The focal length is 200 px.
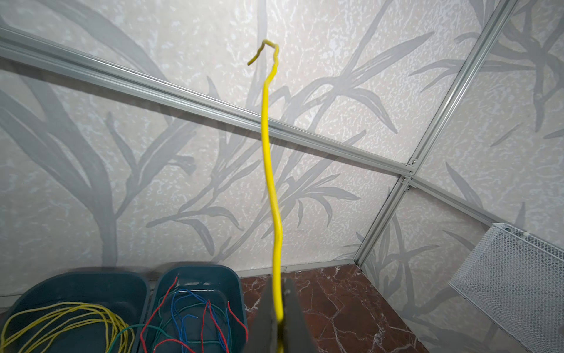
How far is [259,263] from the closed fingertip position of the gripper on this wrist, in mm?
546

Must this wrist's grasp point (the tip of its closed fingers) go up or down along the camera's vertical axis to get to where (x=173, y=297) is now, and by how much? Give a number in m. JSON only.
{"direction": "down", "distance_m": 0.177}

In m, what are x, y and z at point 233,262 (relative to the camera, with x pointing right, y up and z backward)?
(-0.133, -0.226, -0.553)

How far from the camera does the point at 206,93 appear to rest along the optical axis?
0.35 meters

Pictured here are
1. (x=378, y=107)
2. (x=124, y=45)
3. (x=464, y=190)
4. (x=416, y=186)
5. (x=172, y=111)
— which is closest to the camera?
(x=124, y=45)

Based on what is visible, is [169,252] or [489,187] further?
[489,187]

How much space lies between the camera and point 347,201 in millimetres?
662

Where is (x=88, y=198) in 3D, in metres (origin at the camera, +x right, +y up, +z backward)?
(-0.335, -0.037, -0.344)

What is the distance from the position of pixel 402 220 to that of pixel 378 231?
0.10 m

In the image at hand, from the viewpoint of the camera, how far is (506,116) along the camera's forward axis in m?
0.54

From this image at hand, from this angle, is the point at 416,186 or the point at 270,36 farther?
the point at 416,186

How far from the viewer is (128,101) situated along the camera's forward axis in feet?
1.02

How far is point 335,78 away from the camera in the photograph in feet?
1.47

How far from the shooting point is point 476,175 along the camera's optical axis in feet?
1.87

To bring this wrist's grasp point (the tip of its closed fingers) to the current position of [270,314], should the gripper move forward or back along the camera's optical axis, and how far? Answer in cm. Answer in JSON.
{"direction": "back", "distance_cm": 2.4}

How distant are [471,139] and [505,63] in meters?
0.20

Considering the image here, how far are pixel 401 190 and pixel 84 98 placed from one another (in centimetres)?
84.8

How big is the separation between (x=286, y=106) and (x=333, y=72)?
130mm

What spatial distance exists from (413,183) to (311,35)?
567 mm

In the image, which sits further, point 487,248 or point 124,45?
point 487,248

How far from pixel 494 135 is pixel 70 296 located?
3.347ft

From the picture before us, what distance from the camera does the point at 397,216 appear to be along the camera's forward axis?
73.7cm

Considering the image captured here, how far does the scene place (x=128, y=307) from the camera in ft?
1.22

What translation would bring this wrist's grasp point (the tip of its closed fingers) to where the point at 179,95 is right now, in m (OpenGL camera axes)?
(-0.155, 0.166, -0.210)

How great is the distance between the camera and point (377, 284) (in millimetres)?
767

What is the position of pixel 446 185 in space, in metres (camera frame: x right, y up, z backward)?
(0.524, -0.029, -0.627)

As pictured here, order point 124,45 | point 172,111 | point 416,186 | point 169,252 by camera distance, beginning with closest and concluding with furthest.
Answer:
point 124,45 → point 172,111 → point 169,252 → point 416,186
